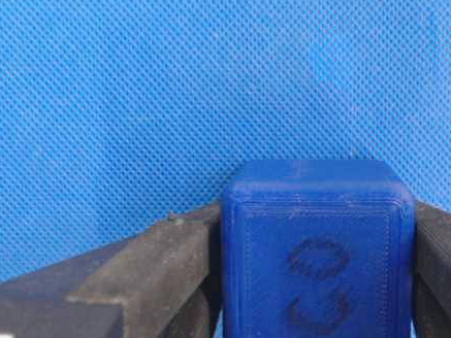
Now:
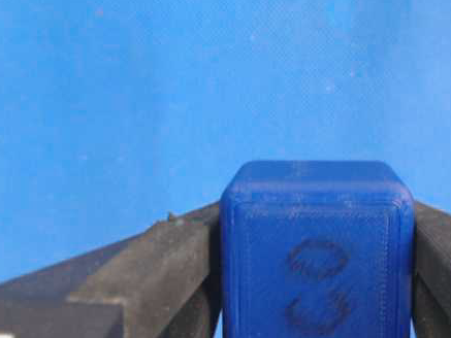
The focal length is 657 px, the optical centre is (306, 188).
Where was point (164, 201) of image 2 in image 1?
out of view
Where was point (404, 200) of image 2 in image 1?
moved
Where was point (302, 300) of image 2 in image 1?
moved
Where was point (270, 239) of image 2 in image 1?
moved
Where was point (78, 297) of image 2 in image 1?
on the gripper
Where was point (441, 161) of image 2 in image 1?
out of view
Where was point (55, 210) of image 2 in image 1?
out of view
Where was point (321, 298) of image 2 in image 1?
moved
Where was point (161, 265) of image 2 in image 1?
on the gripper
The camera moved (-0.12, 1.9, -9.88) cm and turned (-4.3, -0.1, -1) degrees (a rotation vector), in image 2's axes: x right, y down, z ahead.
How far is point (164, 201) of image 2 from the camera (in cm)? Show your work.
Match in image 1: out of view, so can't triangulate
Estimated depth ≈ 26.3 cm
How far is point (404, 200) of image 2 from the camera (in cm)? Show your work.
Match in image 1: it moved, so can't triangulate
Estimated depth ≈ 12.7 cm
